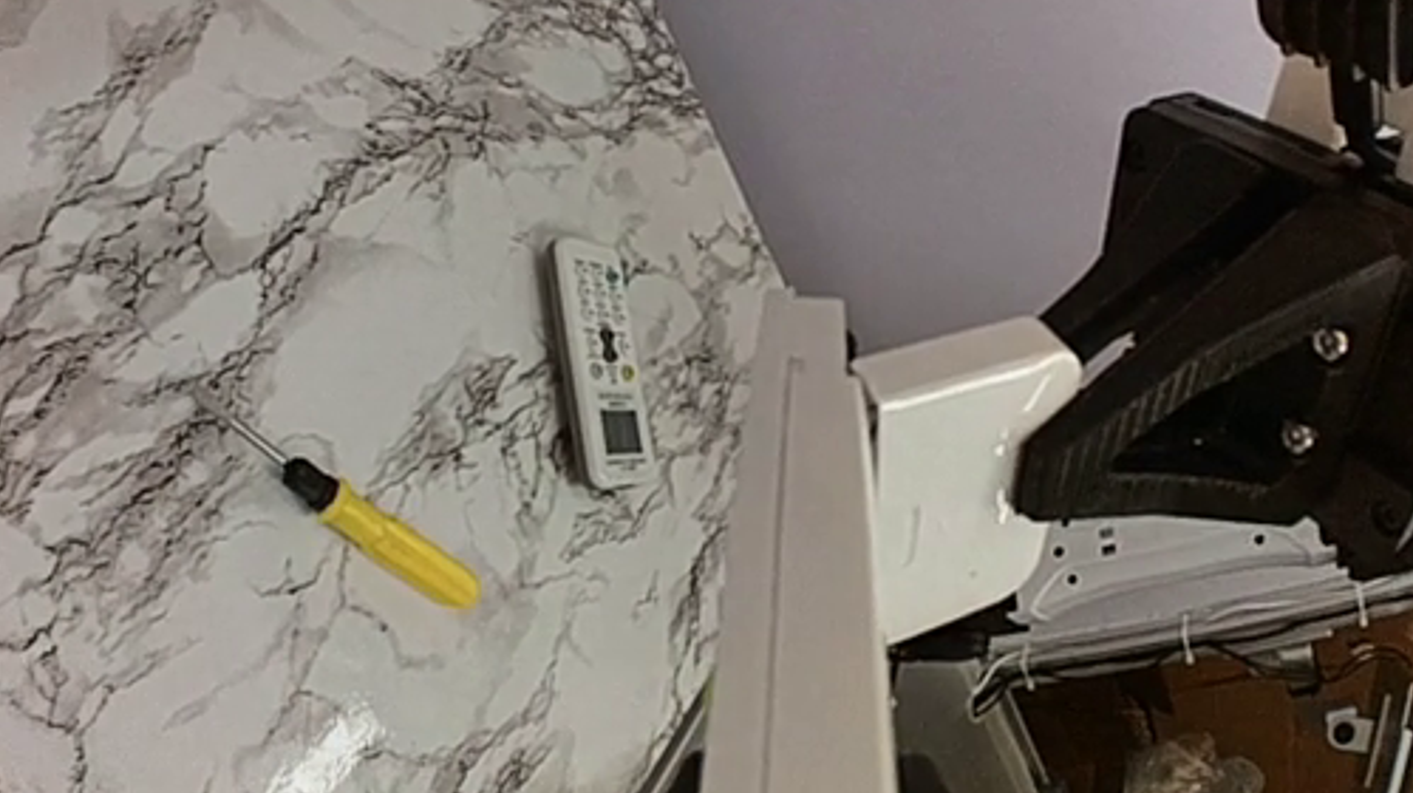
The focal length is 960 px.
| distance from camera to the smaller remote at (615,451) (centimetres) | 47 |
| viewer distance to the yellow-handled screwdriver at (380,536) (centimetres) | 34 |
